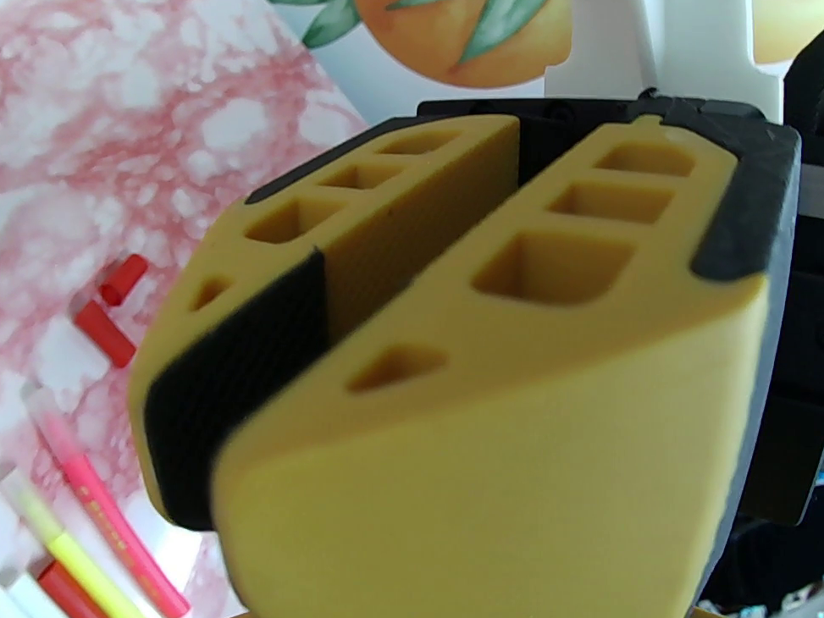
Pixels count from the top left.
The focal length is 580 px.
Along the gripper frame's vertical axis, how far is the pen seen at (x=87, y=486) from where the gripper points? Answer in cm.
8.4 down
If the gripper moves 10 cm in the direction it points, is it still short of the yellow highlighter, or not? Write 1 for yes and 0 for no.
0
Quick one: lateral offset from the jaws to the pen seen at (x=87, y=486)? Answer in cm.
16.8 left
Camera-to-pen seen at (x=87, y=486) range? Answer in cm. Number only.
20.7
